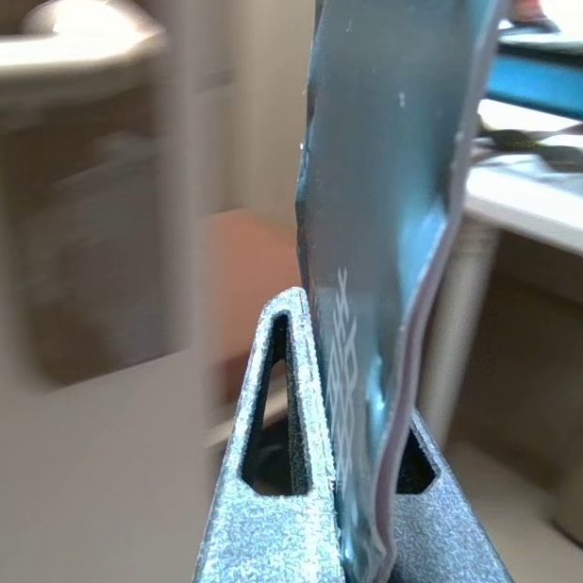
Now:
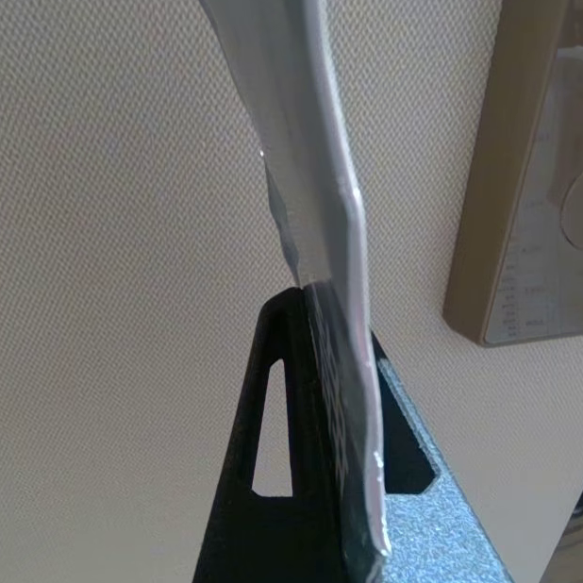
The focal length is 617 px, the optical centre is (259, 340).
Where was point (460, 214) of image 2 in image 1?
[9, 301]
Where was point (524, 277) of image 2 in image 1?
[67, 336]
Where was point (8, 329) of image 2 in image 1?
out of view
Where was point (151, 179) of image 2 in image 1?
out of view
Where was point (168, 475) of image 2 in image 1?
out of view
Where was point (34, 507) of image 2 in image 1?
out of view
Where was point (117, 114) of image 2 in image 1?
out of view
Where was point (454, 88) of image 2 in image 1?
out of view
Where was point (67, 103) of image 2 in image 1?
out of view
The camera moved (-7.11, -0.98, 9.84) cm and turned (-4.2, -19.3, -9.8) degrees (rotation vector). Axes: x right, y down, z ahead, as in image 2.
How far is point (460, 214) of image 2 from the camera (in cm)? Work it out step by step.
Same point in image 1: (9, 301)
Lens distortion: small
With the camera's turn undone = (9, 301) rotated by (4.2, 19.3, 9.8) degrees = (240, 237)
Disparity in x = 240 - 460 = -220 px
Pixels from centre = 240 - 259 = -19 px
Depth = (focal length * move right - pixels from centre * move ahead) / disparity = (617 * (-7.11) - (-19) * 9.84) / (-220) = (-4386.87 - (-186.96)) / (-220) = -4199.91 / (-220) = 19.1 cm
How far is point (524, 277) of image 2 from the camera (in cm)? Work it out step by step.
Same point in image 1: (67, 336)
Lens distortion: small
With the camera's turn undone = (67, 336) rotated by (4.2, 19.3, 9.8) degrees = (287, 278)
Disparity in x = 287 - 524 = -237 px
Pixels from centre = 287 - 259 = 28 px
Depth = (focal length * move right - pixels from centre * move ahead) / disparity = (617 * (-7.11) - 28 * 9.84) / (-237) = (-4386.87 - 275.52) / (-237) = -4662.39 / (-237) = 19.7 cm
